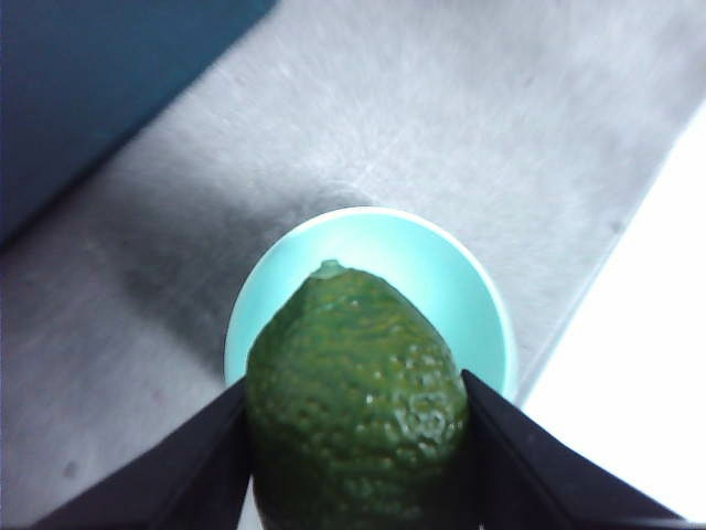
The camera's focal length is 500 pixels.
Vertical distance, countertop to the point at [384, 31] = 0.0 centimeters
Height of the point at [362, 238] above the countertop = 3.4 centimeters
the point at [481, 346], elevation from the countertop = 4.2 centimeters
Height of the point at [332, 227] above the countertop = 4.4 centimeters
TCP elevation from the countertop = 12.9 centimeters
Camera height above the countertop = 25.1 centimeters
